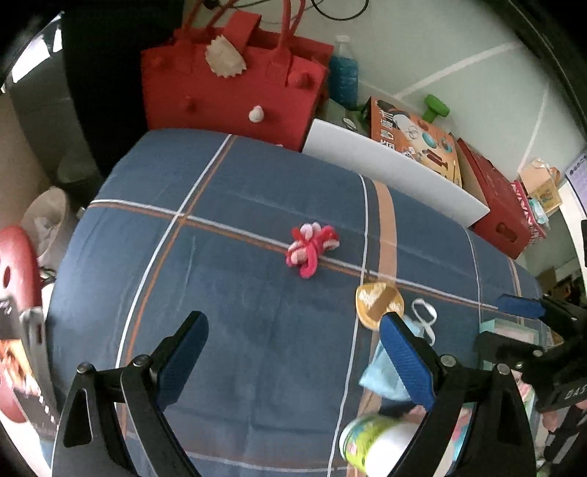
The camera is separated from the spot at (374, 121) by 36.3 centimetres.
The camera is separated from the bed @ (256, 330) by 18.3 centimetres.
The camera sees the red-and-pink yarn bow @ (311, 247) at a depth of 20.4 centimetres.
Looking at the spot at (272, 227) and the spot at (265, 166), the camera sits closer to the spot at (272, 227).
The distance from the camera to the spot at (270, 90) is 26.4 centimetres.
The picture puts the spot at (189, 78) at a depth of 24.4 centimetres.
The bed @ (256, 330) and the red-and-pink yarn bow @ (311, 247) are 8.8 centimetres apart.
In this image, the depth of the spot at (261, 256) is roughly 21.3 centimetres.
